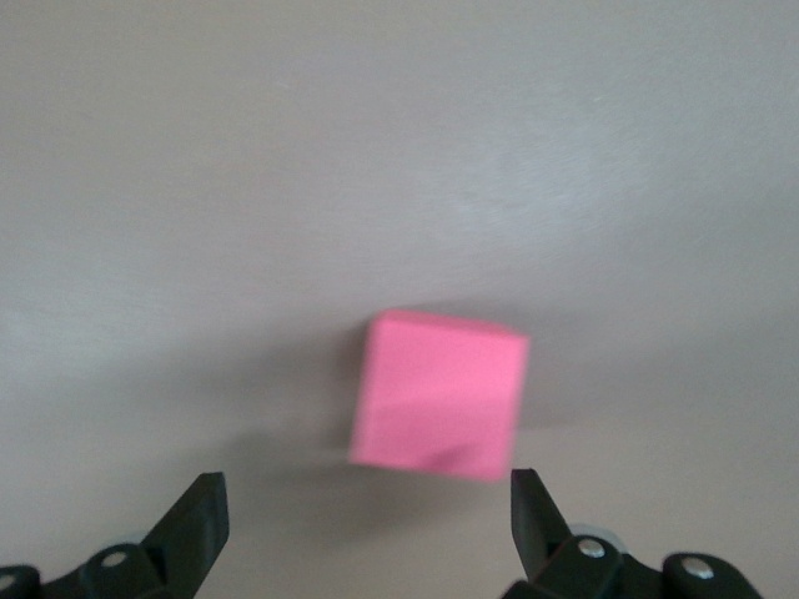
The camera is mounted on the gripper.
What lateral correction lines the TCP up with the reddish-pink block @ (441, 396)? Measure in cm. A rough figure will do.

That's 3 cm to the right.

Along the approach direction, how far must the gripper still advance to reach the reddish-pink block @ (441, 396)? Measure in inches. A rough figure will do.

The reddish-pink block @ (441, 396) is 1 in ahead.

